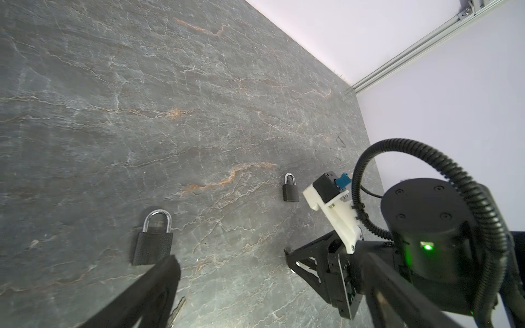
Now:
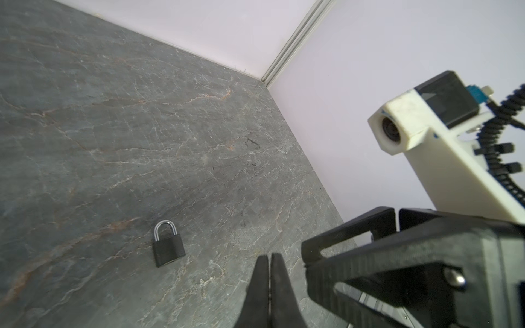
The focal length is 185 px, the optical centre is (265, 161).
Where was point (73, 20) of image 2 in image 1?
[252, 16]
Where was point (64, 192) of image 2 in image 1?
[248, 132]
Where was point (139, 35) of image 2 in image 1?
[282, 32]
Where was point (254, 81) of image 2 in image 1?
[348, 87]
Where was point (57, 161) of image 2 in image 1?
[245, 112]
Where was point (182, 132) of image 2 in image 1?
[300, 116]
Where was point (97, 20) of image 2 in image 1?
[262, 17]
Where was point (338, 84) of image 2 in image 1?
[434, 113]
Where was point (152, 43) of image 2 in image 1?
[288, 39]
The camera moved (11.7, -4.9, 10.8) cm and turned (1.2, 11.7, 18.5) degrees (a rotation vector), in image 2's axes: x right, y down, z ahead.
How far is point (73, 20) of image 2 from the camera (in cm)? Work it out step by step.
Match in image 1: (252, 16)
Lens distortion: small, but non-square pixels can throw off triangulation
Depth by eye ≈ 33.1 cm
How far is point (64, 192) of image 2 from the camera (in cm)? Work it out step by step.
Match in image 1: (248, 132)
Lens distortion: small
With the camera's turn undone = (248, 132) rotated by (-1.2, -11.7, -18.5) degrees = (201, 148)
Disparity in x = 201 - 64 = 137 px
Pixels from centre = 201 - 265 = -64 px
Depth = (focal length × move right - pixels from centre × move ahead) / disparity = (185 × 11.7 - (-64) × 10.8) / 137 = (2164.5 - (-691.2)) / 137 = 2855.7 / 137 = 20.8 cm
